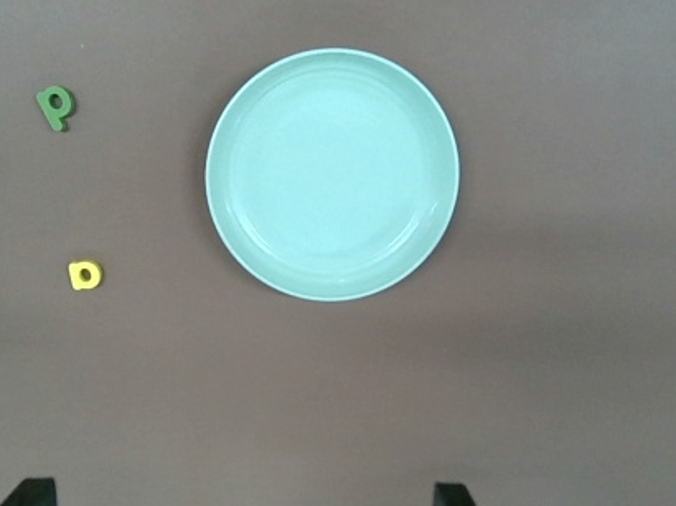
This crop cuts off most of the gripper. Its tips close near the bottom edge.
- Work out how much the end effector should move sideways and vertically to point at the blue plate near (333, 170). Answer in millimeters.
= 48 right, 94 up
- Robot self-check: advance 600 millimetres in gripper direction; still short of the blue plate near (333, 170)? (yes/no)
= no
